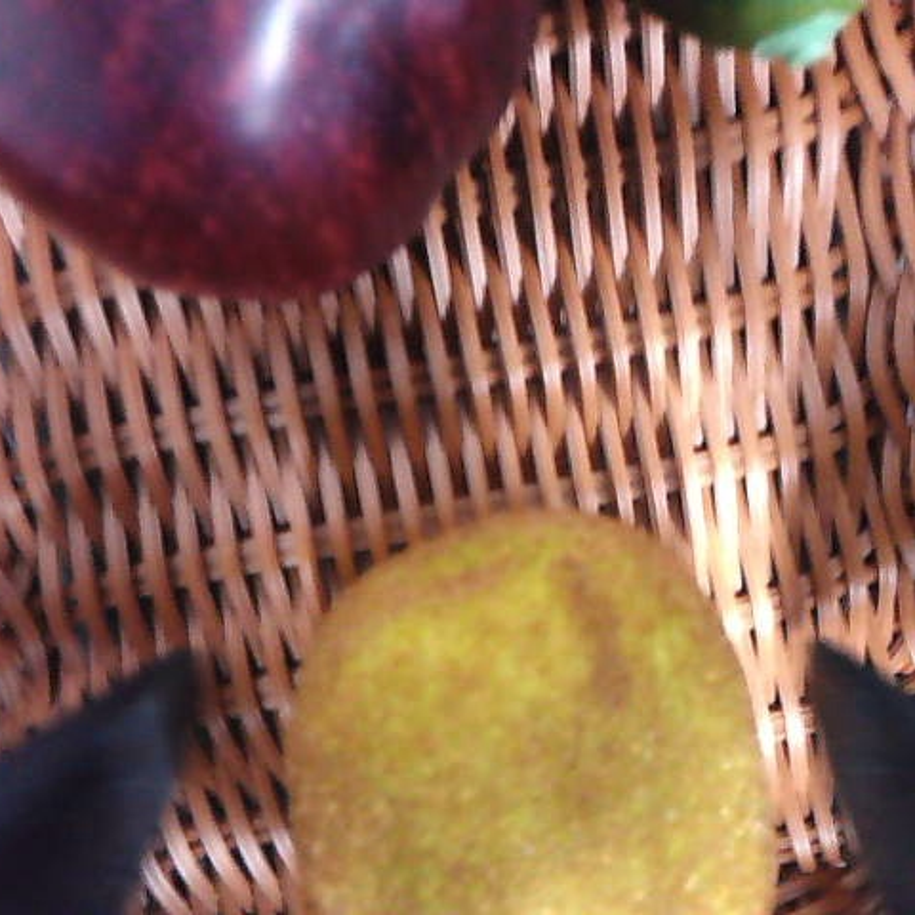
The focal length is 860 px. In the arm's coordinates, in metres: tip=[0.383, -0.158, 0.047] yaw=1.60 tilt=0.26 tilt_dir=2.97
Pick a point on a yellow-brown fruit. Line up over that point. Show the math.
Yellow-brown fruit: pixel (530, 734)
Going straight down, the gripper lands at: (511, 667)
Offset right in the image ≈ 0.000 m
Offset up in the image ≈ 0.006 m, after correcting for the viewing angle (in raw pixels, the point is below the landing spot)
Image right, in the arm's axes = (cos(yaw), sin(yaw)) = (cos(1.60), sin(1.60)) = (-0.029, 1.000)
Image up, in the arm's axes = (-sin(yaw), cos(yaw)) = (-1.000, -0.029)
Move = offset right · image right + offset up · image up = 0.000 · (-0.029, 1.000) + 0.006 · (-1.000, -0.029) = (-0.006, 0.000) m
New position = tip + move = (0.383, -0.158) + (-0.006, 0.000) = (0.377, -0.158) m
Length of the move = √((-0.006)² + 0.000²) = 0.006 m
Already lined up (within 0.02 m)? 0.006 < 0.02, so yes
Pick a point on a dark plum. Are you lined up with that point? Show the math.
Dark plum: pixel (206, 115)
Going straight down, the gripper lands at: (511, 667)
Offset right in the image ≈ -0.026 m
Offset up in the image ≈ 0.063 m
Image right, in the arm's axes = (cos(yaw), sin(yaw)) = (cos(1.60), sin(1.60)) = (-0.029, 1.000)
Image up, in the arm's axes = (-sin(yaw), cos(yaw)) = (-1.000, -0.029)
Move = offset right · image right + offset up · image up = -0.026 · (-0.029, 1.000) + 0.063 · (-1.000, -0.029) = (-0.062, -0.028) m
New position = tip + move = (0.383, -0.158) + (-0.062, -0.028) = (0.321, -0.186) m
Length of the move = √((-0.062)² + (-0.028)²) = 0.068 m
Lined up (within 0.02 m)? 0.068 ≥ 0.02, so no
